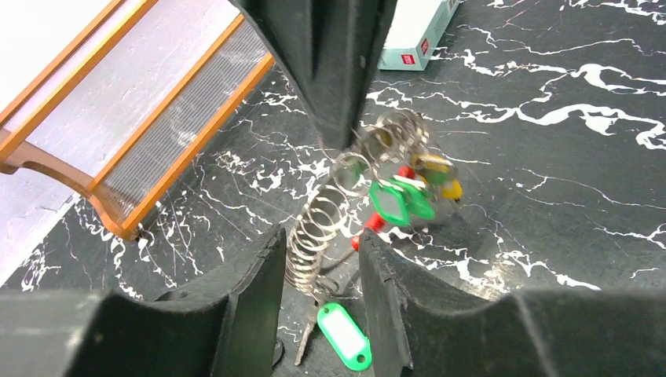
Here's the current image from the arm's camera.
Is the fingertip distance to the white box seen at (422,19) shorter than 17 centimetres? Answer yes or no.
no

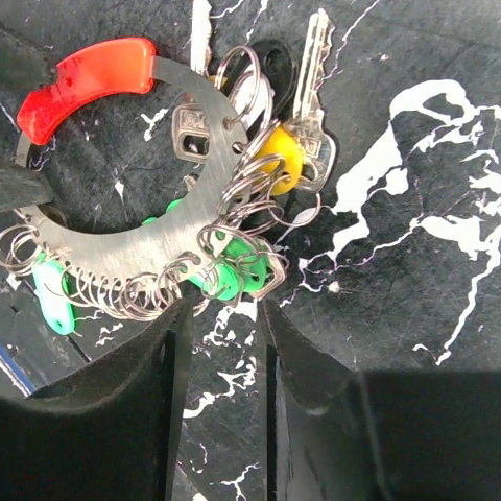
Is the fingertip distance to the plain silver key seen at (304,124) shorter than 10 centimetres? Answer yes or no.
yes

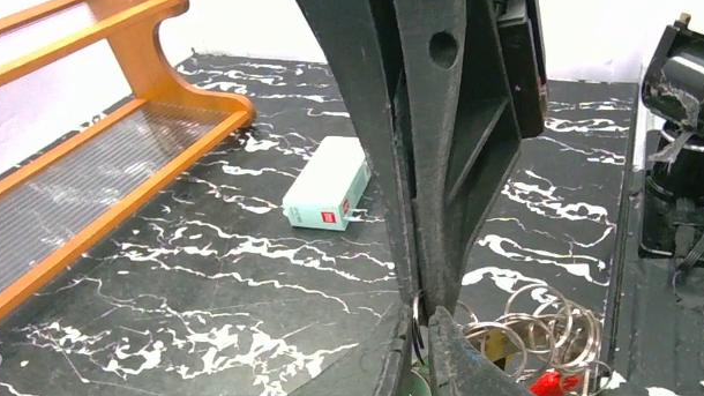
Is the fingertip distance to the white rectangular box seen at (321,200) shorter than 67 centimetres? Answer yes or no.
yes

